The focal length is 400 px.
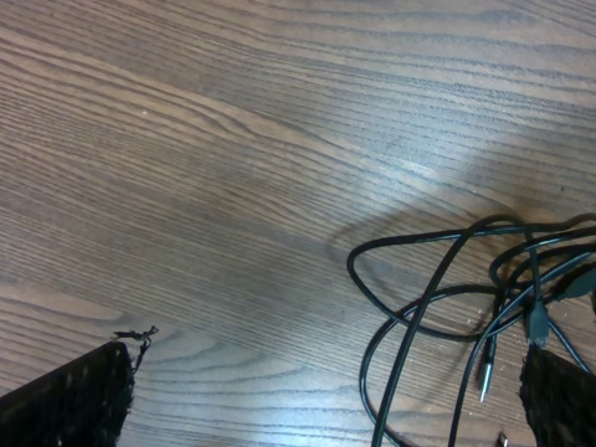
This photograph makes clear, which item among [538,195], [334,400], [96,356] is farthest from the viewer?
[334,400]

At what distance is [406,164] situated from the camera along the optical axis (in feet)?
0.90

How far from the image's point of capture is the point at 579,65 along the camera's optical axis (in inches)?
10.26

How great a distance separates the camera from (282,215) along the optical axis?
0.28m

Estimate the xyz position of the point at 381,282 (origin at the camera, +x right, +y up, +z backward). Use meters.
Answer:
(0.061, -0.042, -0.286)

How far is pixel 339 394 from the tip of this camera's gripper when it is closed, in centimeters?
22.5

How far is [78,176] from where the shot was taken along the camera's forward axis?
290 mm

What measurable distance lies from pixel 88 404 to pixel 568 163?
1.009 ft

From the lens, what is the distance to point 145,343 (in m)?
0.30

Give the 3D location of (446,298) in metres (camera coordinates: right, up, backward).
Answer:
(0.108, -0.055, -0.285)

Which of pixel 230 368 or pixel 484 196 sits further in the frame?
pixel 230 368

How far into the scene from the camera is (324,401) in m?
0.30

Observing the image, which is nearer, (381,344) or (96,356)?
(96,356)

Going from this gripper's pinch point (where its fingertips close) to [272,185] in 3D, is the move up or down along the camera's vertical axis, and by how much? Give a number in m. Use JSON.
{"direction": "up", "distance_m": 0.060}

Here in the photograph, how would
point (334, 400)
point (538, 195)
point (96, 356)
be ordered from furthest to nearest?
point (334, 400) > point (538, 195) > point (96, 356)

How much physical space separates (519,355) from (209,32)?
1.045 feet

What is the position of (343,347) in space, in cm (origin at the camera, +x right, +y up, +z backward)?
(3.4, -9.0, -29.3)

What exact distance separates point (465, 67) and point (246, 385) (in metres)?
0.27

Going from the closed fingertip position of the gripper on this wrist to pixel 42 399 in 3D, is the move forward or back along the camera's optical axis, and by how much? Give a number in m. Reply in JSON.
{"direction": "back", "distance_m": 0.024}

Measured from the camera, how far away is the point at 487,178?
0.896ft

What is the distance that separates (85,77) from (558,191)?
0.34 m

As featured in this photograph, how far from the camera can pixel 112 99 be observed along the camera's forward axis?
0.28m

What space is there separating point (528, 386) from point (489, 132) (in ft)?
0.73

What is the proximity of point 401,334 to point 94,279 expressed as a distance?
22.3cm

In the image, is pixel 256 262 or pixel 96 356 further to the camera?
pixel 256 262

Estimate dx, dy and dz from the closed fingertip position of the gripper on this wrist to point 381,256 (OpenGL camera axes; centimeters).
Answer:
(5.3, 1.0, -18.9)

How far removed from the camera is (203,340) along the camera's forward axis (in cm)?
29.9
